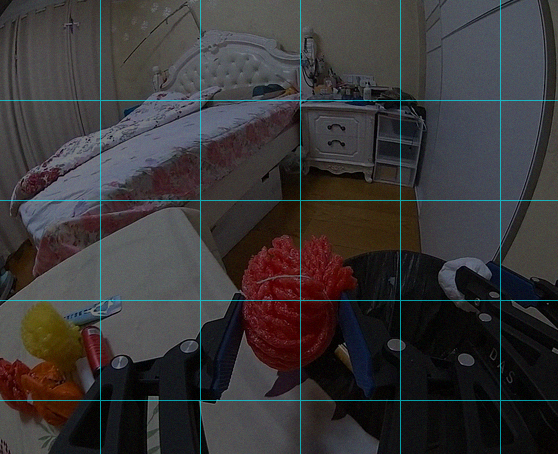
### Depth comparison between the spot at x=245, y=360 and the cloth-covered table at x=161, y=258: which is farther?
the cloth-covered table at x=161, y=258

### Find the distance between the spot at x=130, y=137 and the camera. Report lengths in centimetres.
approximately 119.8 centimeters

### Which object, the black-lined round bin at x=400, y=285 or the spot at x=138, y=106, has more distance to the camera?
the spot at x=138, y=106

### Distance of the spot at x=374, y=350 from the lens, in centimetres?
approximately 7.0 centimeters

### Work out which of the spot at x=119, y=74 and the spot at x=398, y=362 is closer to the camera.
the spot at x=398, y=362

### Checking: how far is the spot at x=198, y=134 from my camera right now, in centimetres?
approximately 89.6 centimeters

